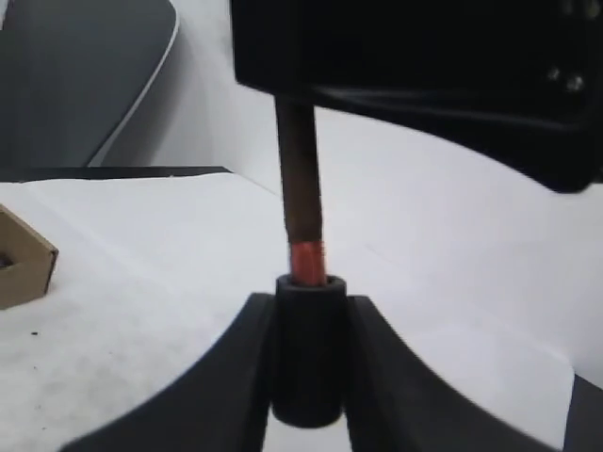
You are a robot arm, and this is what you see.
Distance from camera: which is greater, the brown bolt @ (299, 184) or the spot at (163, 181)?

the spot at (163, 181)

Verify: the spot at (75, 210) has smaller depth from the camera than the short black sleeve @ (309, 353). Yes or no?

no

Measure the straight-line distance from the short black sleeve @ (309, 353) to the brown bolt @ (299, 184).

39 millimeters

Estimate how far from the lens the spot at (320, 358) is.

108 millimeters

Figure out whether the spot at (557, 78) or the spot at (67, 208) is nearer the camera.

the spot at (557, 78)

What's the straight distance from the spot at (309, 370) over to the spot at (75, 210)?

475 millimeters

